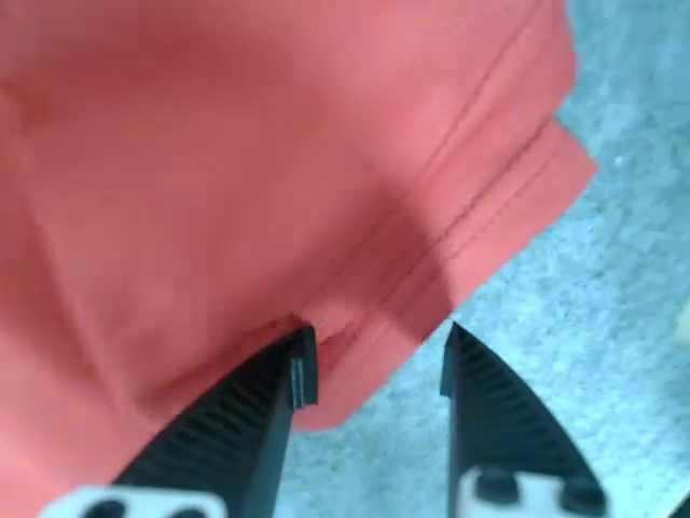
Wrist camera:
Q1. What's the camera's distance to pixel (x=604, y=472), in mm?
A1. 181 millimetres

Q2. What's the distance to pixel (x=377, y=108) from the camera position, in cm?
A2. 9.5 centimetres

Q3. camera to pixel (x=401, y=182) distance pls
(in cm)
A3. 10.4 centimetres

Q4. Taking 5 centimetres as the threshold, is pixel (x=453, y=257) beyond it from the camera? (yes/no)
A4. yes

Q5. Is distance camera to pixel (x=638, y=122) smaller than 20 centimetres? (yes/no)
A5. yes

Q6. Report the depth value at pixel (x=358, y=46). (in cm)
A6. 8.8 centimetres

